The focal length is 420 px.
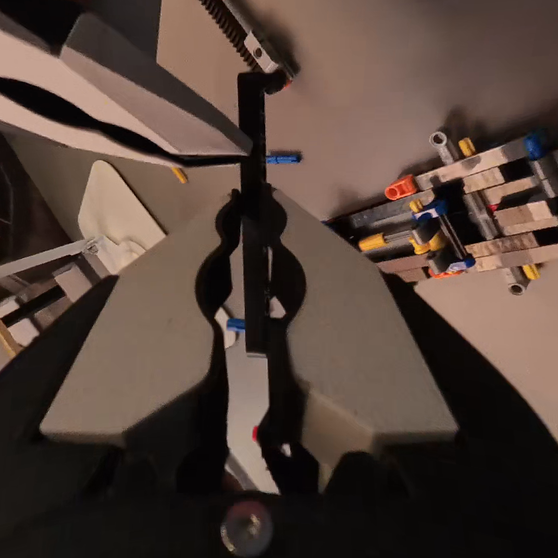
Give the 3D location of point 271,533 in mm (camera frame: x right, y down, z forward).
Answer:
(-1, 29, 53)

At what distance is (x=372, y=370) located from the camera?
3.00 inches

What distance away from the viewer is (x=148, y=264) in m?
0.10

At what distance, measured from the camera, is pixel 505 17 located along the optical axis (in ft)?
0.51

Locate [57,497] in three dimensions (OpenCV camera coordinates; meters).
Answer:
(-0.030, 0.028, 0.057)

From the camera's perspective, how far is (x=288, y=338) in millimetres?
81

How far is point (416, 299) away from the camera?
0.299 ft

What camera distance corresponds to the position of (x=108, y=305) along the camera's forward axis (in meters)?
0.09

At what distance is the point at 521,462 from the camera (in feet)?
0.21

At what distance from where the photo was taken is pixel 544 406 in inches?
9.46

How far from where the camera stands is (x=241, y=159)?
0.14 metres
